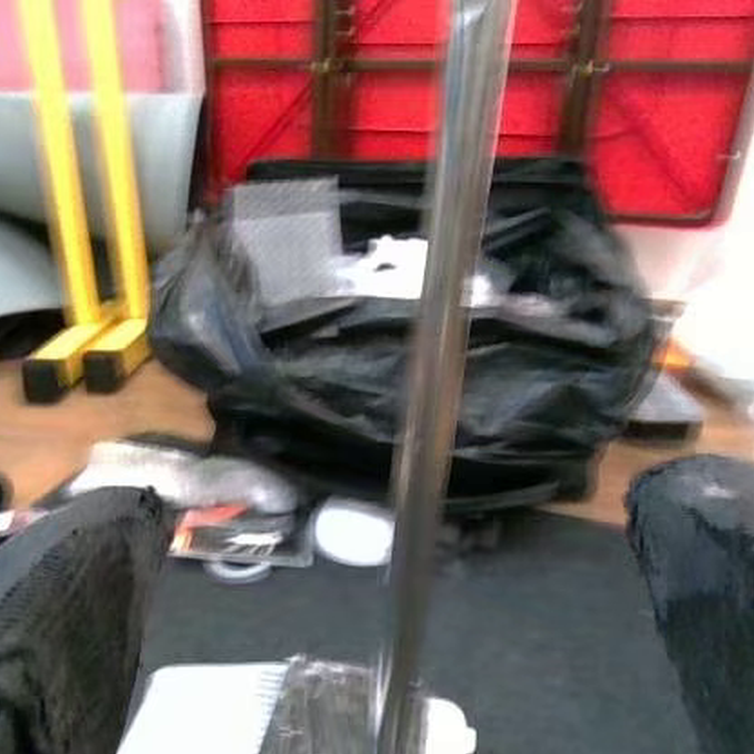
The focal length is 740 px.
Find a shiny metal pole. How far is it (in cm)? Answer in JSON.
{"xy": [470, 91], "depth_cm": 19.2}
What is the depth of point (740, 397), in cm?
99.7
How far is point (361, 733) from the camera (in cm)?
43.5
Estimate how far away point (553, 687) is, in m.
0.572
